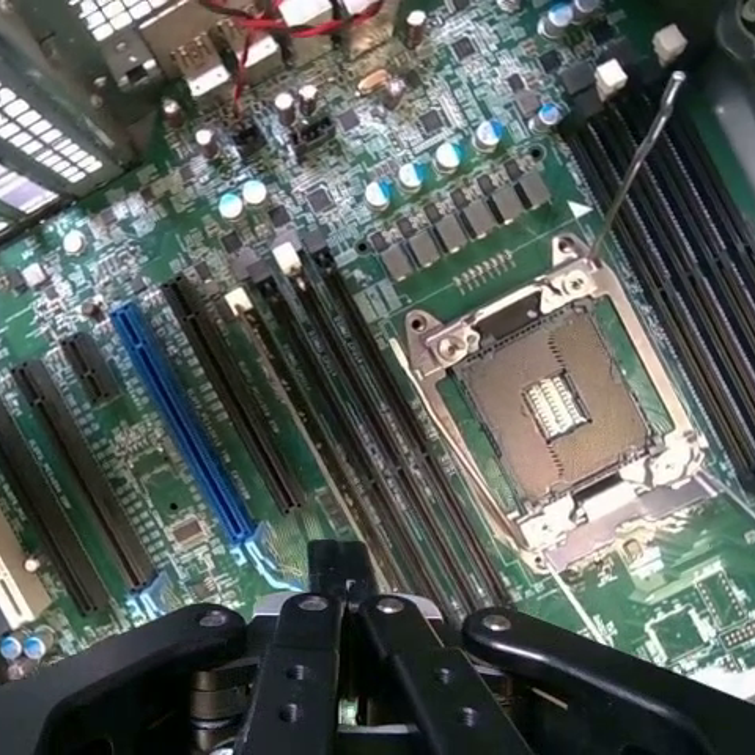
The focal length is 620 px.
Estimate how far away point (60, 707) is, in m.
0.080
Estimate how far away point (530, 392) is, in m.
0.212
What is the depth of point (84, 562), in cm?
22.3
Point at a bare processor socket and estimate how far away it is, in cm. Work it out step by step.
Pixel: (551, 400)
Endpoints: (499, 299), (620, 529)
Span in pixels = sqrt((620 - 499)^2 + (529 - 299)^2) = 260 px
True span: about 8.6 cm
Depth = focal length * true span / span in pixels = 620 * 8.6 / 260 = 20.5 cm
